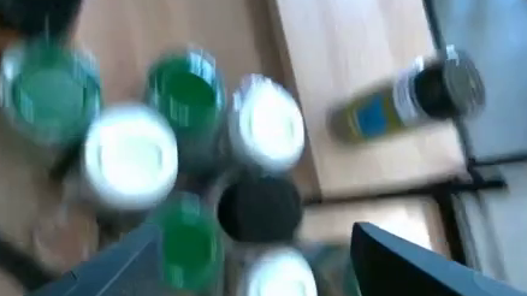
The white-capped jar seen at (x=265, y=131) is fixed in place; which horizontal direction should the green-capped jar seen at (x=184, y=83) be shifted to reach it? right
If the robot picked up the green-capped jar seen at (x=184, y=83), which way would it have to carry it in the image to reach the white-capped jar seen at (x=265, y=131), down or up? down
